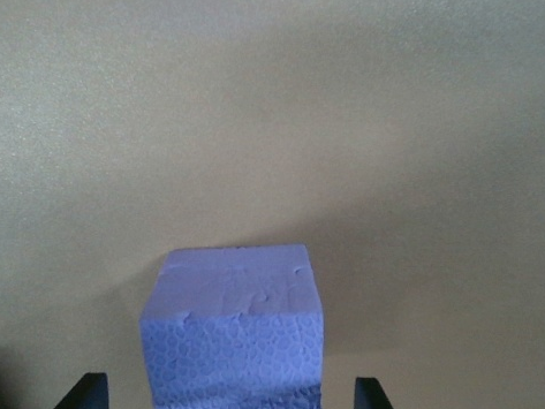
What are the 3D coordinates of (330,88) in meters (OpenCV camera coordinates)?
(0.022, -0.045, 0.178)

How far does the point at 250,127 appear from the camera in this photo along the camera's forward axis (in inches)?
7.12

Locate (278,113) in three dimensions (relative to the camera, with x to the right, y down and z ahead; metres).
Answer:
(0.002, -0.036, 0.180)

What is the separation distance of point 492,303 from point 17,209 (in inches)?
8.46

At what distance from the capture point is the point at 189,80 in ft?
0.574

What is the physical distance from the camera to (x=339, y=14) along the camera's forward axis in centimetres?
17.1

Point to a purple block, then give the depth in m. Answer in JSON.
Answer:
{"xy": [232, 354], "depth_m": 0.139}

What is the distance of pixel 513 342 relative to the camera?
0.211 m

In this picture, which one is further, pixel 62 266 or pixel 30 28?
pixel 62 266

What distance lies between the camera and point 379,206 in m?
0.191

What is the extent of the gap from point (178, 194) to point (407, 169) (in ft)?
0.314

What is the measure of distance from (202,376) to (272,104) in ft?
0.343

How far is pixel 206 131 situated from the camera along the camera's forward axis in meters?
0.181

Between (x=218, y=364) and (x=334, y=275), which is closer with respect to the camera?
(x=218, y=364)

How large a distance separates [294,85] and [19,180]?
0.392ft

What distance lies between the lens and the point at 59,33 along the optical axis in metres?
0.169

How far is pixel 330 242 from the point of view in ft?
0.640

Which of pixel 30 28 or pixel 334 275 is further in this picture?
pixel 334 275
